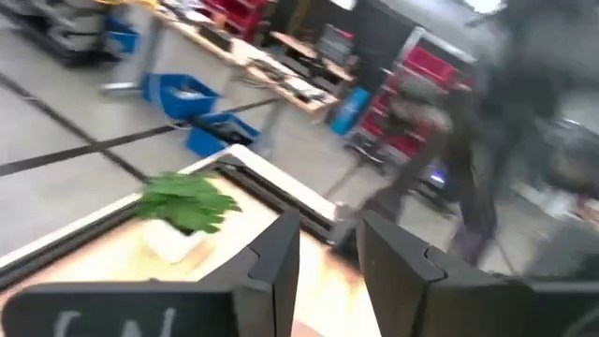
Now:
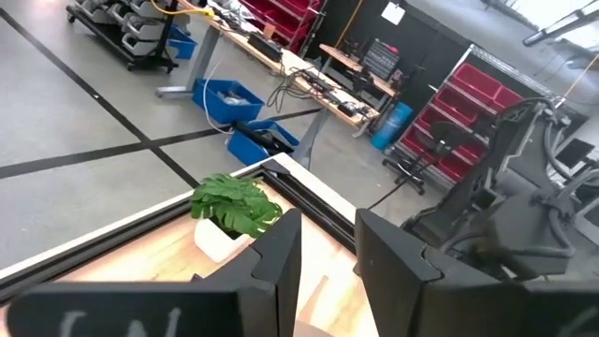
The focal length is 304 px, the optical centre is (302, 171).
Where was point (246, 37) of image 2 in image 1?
[195, 28]
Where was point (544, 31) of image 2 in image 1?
[480, 12]
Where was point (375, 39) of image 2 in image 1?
[328, 25]
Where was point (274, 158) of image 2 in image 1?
[230, 151]
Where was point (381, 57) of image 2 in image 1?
[335, 43]
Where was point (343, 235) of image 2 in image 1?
[305, 222]
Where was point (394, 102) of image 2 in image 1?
[351, 87]
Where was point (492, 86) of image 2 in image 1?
[442, 67]
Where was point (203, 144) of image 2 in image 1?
[157, 142]
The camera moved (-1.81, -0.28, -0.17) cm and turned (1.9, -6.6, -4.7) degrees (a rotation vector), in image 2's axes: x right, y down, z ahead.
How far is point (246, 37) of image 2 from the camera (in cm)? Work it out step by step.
Same point in image 1: (195, 28)
Lens distortion: small
Without the rotation = (195, 28) rotated by (-1.9, 6.6, 4.7) degrees = (245, 38)
Parallax in x = 245 − 246 = -1 px, too small to triangulate
Depth ≈ 217.4 cm
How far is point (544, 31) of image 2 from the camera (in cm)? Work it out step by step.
Same point in image 1: (480, 12)
Lens distortion: small
Without the rotation = (480, 12) rotated by (-1.9, 6.6, 4.7) degrees = (540, 30)
Parallax in x = 540 − 544 = -4 px, too small to triangulate
Depth ≈ 377.9 cm
